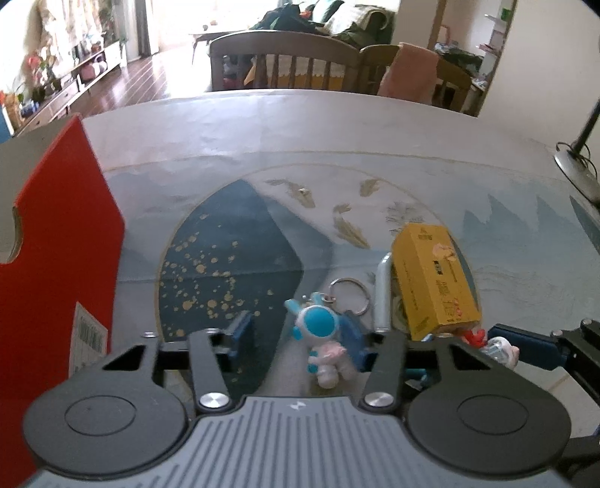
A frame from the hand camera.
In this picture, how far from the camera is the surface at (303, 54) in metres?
I'd estimate 0.698 meters.
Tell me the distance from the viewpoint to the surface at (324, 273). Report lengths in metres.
Depth: 0.200 meters.
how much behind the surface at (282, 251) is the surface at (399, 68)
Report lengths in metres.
Approximately 0.546 meters.
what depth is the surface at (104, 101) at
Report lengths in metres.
2.148 meters or so.
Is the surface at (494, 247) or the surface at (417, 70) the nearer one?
It looks like the surface at (494, 247) is nearer.
